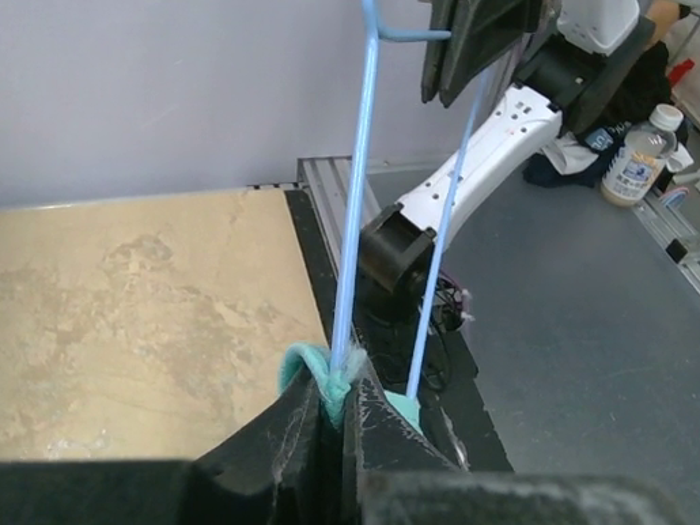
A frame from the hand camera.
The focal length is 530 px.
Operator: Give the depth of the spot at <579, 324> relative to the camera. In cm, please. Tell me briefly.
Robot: From where the picture was taken, the spot at <579, 324> is about 67cm away.
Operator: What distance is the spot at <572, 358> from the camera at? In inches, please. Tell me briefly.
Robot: In this image, the depth of the spot at <572, 358> is roughly 25in.
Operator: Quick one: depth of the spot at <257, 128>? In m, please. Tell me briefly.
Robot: The distance between the lens and the spot at <257, 128> is 0.76m.
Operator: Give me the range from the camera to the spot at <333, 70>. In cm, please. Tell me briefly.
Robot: The camera sees the spot at <333, 70> at a depth of 72cm.
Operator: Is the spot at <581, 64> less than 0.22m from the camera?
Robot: no
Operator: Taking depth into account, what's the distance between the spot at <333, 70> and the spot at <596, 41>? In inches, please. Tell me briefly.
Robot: Measured point to point, the spot at <333, 70> and the spot at <596, 41> are 13in apart.
